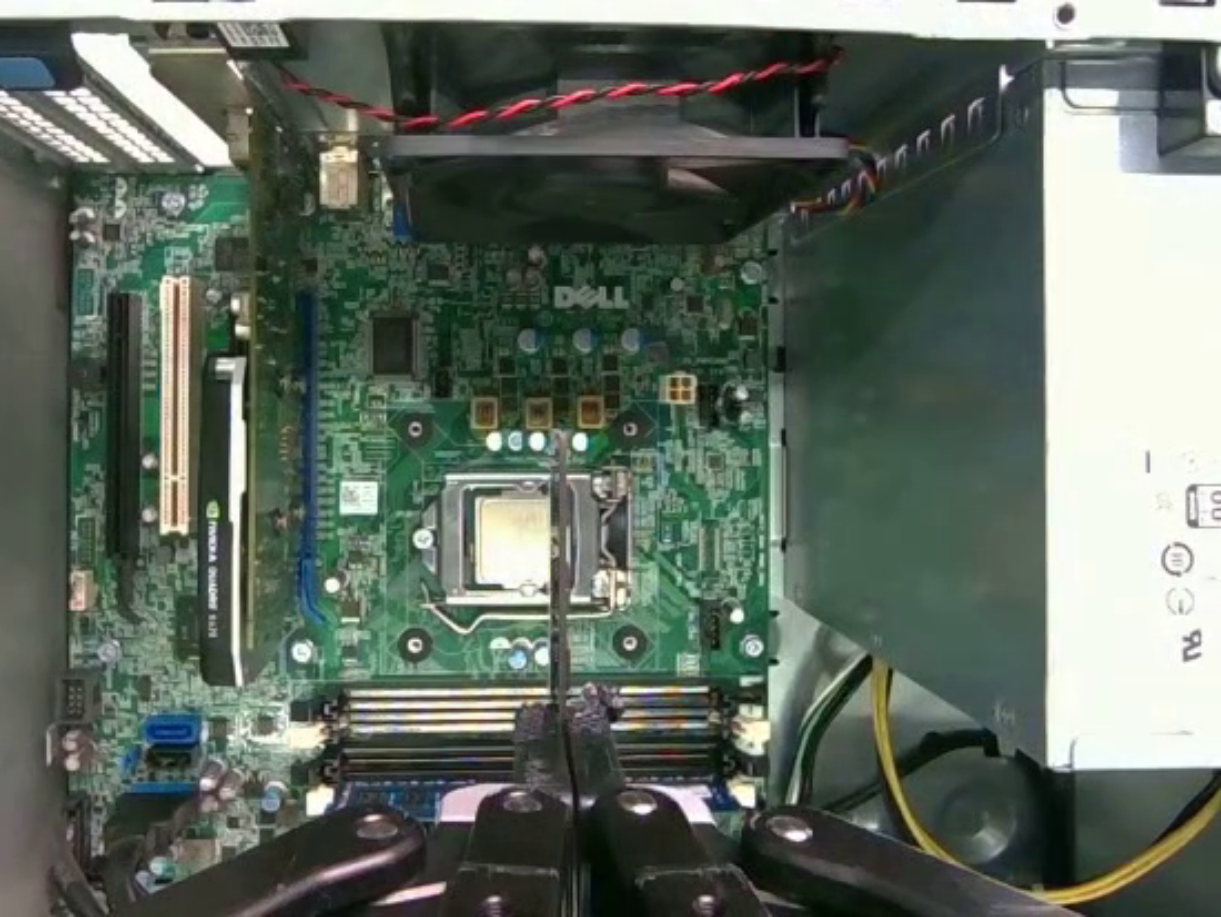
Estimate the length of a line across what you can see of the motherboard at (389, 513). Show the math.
Actual size: about 24.4 cm
Edge pixels: (72, 504), (766, 524)
Size in pixels = sqrt((766 - 72)^2 + (524 - 504)^2) = 694 px
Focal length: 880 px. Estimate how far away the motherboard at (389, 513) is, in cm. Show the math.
Depth = focal length * actual size / size in pixels = 880 * 24.4 / 694 = 30.9 cm
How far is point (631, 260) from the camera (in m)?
0.31
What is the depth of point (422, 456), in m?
0.31
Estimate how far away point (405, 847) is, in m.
0.10
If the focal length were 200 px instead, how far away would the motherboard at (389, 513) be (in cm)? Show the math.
Depth = focal length * actual size / size in pixels = 200 * 24.4 / 694 = 7.0 cm
